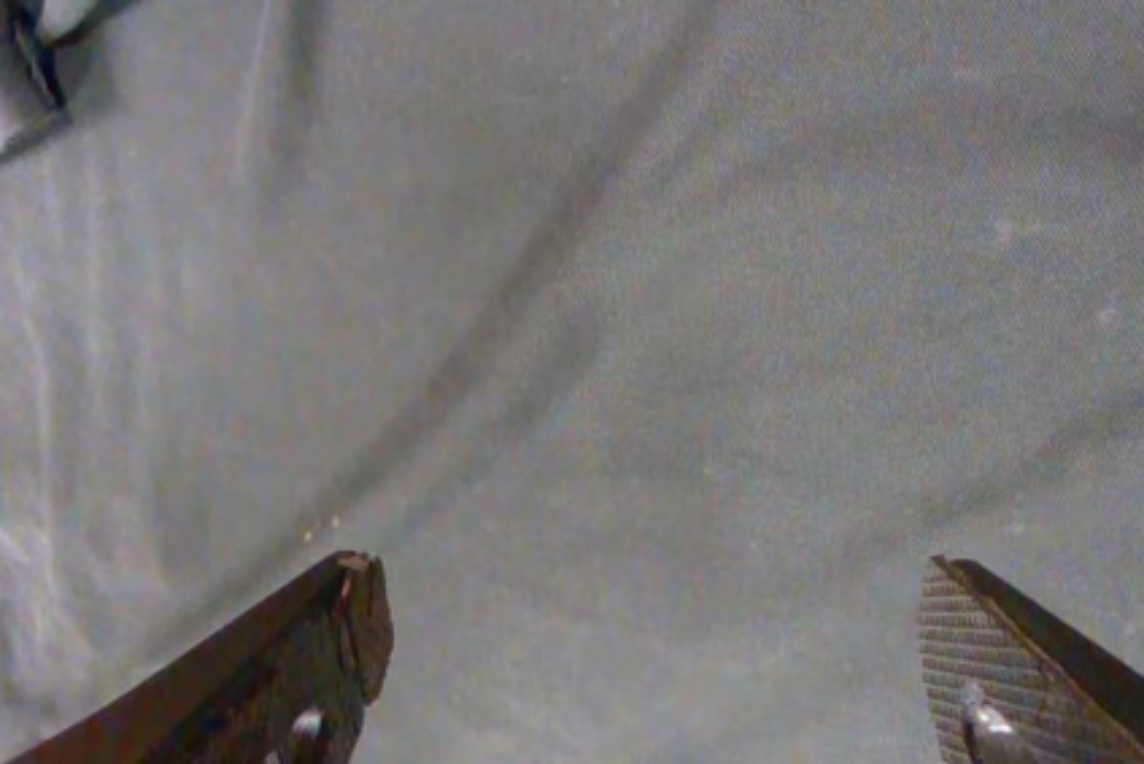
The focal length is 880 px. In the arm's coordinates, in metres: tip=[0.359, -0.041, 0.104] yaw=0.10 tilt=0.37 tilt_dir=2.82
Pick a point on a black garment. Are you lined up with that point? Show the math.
Black garment: at (656, 209)
Where the gripper would land: (826, 297)
Gap right in the picture ≈ -0.041 m
Gap up in the picture ≈ 0.017 m
Picture right, in the arm's axes = (cos(yaw), sin(yaw)) = (cos(0.10), sin(0.10)) = (0.995, 0.100)
Picture up, in the arm's axes = (-sin(yaw), cos(yaw)) = (-0.100, 0.995)
Move = gap right · picture right + gap up · picture up = -0.041 · (0.995, 0.100) + 0.017 · (-0.100, 0.995) = (-0.042, 0.013) m
Goal = tip + move = (0.359, -0.041) + (-0.042, 0.013) = (0.317, -0.028) m
Length of the move = √((-0.042)² + 0.013²) = 0.044 m
Lined up (within 0.02 m)? 0.044 ≥ 0.02, so no
